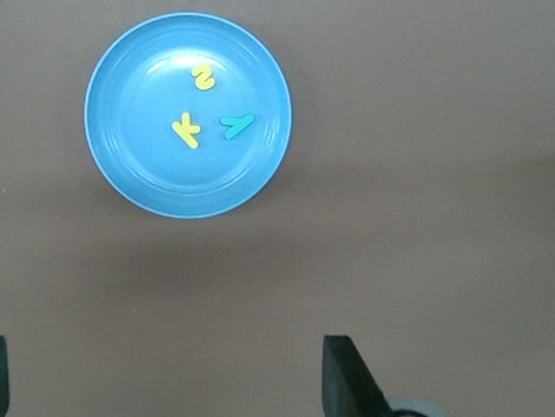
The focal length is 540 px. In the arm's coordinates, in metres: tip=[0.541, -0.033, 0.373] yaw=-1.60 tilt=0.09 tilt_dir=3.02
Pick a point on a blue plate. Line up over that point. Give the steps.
Blue plate: at (188, 101)
Going straight down, the gripper lands at: (192, 142)
Error right in the image ≈ -0.003 m
Error up in the image ≈ 0.040 m
Image right, in the arm's axes = (cos(yaw), sin(yaw)) = (cos(-1.60), sin(-1.60)) = (-0.029, -1.000)
Image up, in the arm's axes = (-sin(yaw), cos(yaw)) = (1.000, -0.029)
Move = error right × image right + error up × image up = -0.003 × (-0.029, -1.000) + 0.040 × (1.000, -0.029) = (0.040, 0.002) m
Target = tip + move = (0.541, -0.033) + (0.040, 0.002) = (0.581, -0.031) m
Distance to move = √(0.040² + 0.002²) = 0.040 m
Lined up before the move (within 0.02 m)? 0.040 ≥ 0.02, so no
